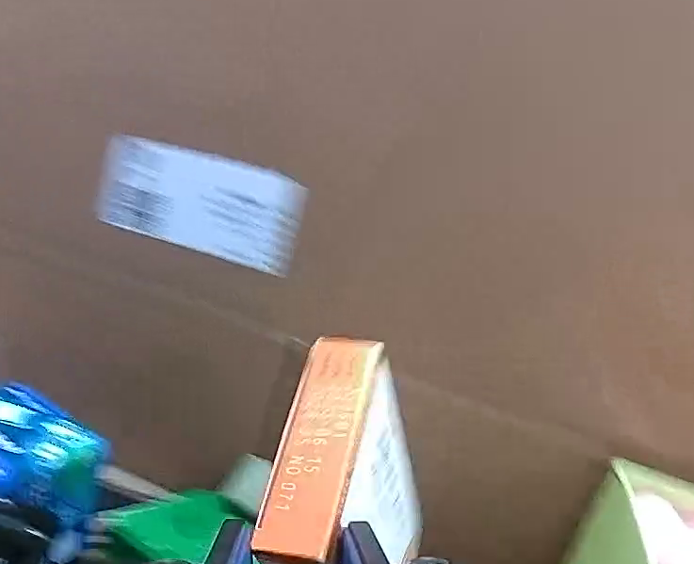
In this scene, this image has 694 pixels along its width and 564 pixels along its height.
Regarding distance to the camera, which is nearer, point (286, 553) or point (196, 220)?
point (286, 553)

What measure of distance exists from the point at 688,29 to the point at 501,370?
163 mm

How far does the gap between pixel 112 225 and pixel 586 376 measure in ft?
0.685

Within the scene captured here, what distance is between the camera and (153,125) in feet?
0.908

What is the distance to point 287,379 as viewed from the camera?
292 mm

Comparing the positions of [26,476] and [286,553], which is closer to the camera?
[286,553]

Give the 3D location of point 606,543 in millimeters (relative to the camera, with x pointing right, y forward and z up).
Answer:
(105, 252, -101)

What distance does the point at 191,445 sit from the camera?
0.989ft

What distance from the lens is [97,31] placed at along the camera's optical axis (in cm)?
27.1

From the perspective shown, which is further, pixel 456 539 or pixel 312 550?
pixel 456 539

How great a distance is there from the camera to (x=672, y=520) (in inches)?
10.44

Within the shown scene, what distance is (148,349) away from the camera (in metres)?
0.295

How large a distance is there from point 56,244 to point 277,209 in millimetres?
101

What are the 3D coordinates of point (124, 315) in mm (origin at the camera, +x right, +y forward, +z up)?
(-96, 294, -13)

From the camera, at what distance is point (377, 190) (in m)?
0.273

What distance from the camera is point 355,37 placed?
26.2 cm
